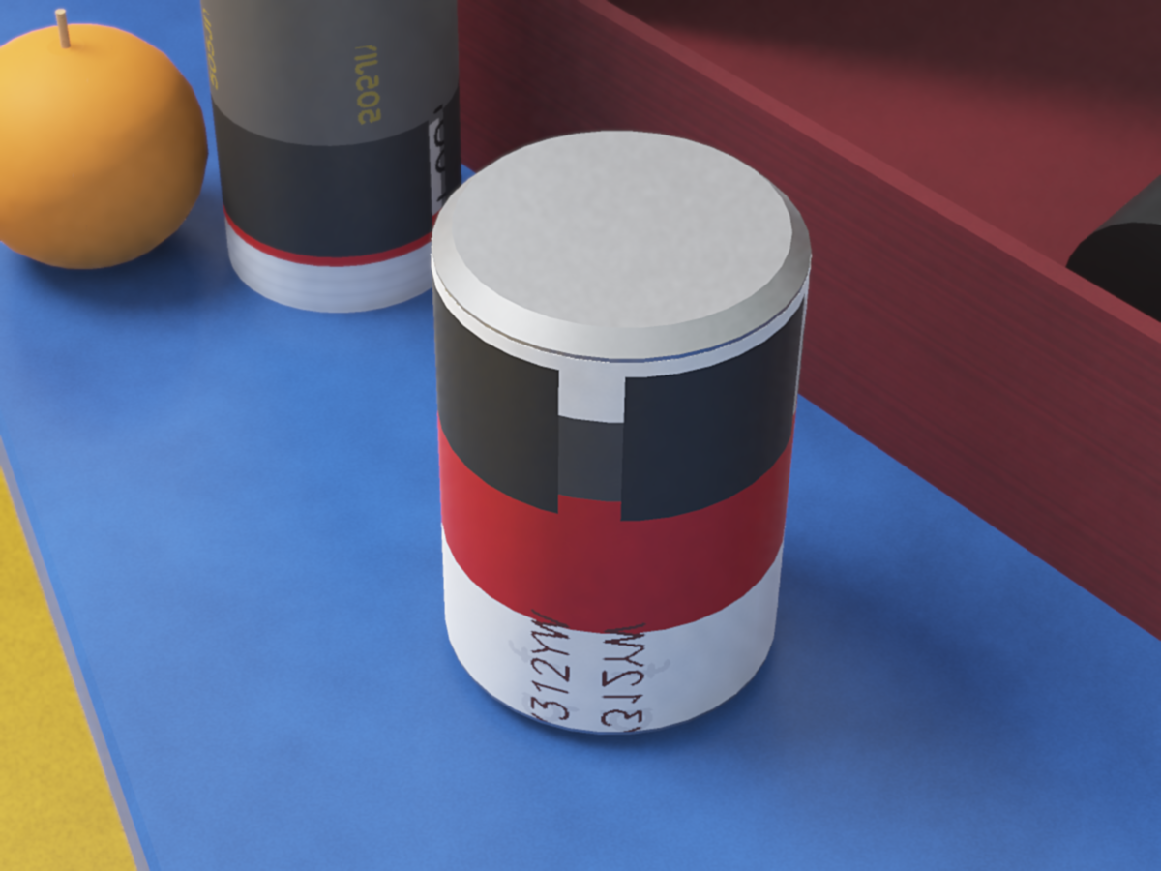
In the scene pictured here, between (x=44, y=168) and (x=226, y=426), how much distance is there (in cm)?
8.1

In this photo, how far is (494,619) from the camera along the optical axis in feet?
1.52

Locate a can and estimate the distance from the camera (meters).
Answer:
[615, 425], 0.417 meters

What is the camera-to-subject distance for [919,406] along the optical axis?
0.53 meters

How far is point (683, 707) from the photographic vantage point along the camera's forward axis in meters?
0.47

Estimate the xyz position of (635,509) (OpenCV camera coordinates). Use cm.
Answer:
(1.1, 1.4, 43.1)

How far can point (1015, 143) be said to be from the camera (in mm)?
650

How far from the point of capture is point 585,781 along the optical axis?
1.535 feet

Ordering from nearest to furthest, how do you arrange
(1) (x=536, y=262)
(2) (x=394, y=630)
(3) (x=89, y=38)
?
(1) (x=536, y=262)
(2) (x=394, y=630)
(3) (x=89, y=38)

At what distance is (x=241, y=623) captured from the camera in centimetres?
50.2

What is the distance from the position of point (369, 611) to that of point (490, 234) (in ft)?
0.37

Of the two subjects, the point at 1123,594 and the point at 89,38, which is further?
the point at 89,38

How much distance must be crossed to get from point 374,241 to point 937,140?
17.8cm

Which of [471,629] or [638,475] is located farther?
[471,629]

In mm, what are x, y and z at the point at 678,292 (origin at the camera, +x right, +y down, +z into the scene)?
(18, -27, 415)

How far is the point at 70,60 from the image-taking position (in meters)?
0.57

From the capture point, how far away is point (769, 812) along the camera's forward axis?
0.46m

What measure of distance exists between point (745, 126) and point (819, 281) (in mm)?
42
